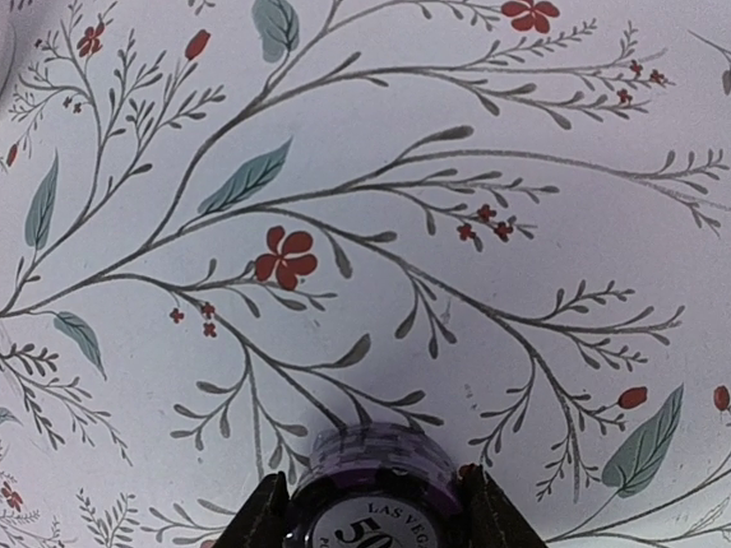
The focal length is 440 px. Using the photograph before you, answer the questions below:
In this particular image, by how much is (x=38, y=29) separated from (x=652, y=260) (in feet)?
0.721

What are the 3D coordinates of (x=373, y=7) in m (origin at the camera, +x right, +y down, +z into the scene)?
(0.002, -0.070, 0.100)

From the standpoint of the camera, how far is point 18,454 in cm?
12.1

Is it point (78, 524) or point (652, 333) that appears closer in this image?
point (652, 333)

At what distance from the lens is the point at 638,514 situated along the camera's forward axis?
0.303ft

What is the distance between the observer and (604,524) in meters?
0.094

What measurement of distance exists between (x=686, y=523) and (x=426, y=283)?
0.109 meters

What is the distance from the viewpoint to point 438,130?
3.88 inches

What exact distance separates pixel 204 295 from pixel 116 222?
1.44 inches

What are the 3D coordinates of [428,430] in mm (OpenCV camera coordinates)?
(15, 38, 100)

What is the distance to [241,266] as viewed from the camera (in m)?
0.106

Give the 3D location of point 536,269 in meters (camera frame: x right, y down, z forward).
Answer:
(0.040, -0.001, 0.096)

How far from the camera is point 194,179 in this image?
0.352 feet

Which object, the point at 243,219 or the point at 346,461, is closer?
the point at 346,461

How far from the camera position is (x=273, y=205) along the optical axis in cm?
10.4

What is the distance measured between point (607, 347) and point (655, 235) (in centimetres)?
3.1

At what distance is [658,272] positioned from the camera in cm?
9.2

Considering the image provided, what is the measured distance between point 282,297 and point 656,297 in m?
0.093

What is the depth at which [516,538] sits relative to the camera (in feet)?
0.205

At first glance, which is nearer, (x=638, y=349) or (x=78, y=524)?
(x=638, y=349)

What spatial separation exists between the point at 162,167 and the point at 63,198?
0.135 feet
